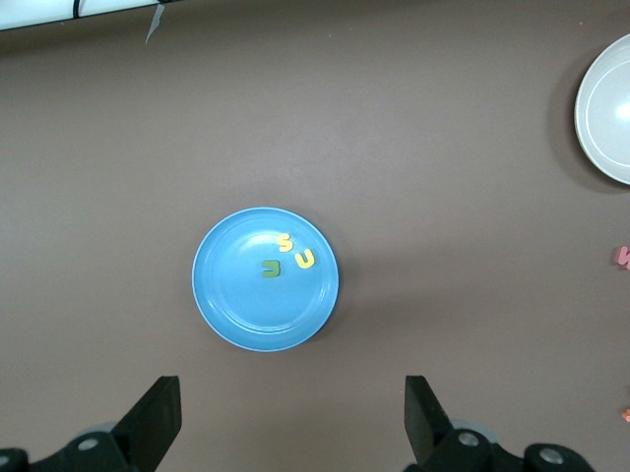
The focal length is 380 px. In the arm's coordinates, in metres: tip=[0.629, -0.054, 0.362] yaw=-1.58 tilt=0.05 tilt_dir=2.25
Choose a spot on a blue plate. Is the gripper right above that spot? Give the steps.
Blue plate: pixel (266, 274)
Where the gripper would land: (320, 254)
Gap right in the image ≈ -0.076 m
Gap up in the image ≈ -0.028 m
Image right, in the arm's axes = (cos(yaw), sin(yaw)) = (cos(-1.58), sin(-1.58)) = (-0.009, -1.000)
Image up, in the arm's axes = (-sin(yaw), cos(yaw)) = (1.000, -0.009)
Move = gap right × image right + gap up × image up = -0.076 × (-0.009, -1.000) + (-0.028) × (1.000, -0.009) = (-0.027, 0.076) m
Goal = tip + move = (0.629, -0.054) + (-0.027, 0.076) = (0.602, 0.022) m
Length of the move = √((-0.027)² + 0.076²) = 0.081 m
Lined up (within 0.02 m)? 0.081 ≥ 0.02, so no
